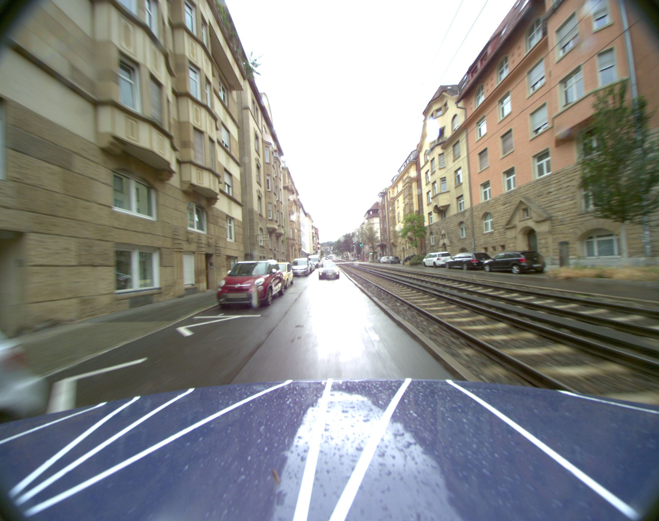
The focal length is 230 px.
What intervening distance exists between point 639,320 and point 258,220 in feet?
75.1

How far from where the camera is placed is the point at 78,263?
20.6 ft

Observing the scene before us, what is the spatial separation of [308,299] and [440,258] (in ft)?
63.0

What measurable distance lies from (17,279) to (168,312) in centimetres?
325

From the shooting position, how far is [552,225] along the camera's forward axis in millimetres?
16728

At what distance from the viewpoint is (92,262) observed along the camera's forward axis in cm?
665

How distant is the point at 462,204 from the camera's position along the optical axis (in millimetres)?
29721

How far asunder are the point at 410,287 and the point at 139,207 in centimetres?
1251

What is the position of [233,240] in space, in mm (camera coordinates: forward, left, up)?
(16885, 7107, 1660)

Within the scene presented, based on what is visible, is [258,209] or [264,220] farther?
[264,220]

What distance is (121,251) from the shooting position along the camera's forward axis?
779 centimetres

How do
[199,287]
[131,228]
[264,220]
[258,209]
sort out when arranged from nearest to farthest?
[131,228]
[199,287]
[258,209]
[264,220]

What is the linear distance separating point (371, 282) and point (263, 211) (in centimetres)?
1498

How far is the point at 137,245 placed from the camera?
27.0 ft

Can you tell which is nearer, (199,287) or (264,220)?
(199,287)

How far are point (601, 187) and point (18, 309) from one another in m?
20.5

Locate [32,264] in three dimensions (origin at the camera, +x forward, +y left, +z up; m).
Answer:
(5.31, 6.83, -0.03)

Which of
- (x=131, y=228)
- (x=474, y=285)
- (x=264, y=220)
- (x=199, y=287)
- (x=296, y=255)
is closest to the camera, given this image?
(x=131, y=228)

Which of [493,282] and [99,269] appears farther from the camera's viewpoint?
[493,282]

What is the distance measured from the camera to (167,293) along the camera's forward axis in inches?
378

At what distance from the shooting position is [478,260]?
60.9ft

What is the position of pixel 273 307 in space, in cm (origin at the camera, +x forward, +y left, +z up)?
(843, 209, -163)

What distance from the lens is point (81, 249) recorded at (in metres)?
6.38
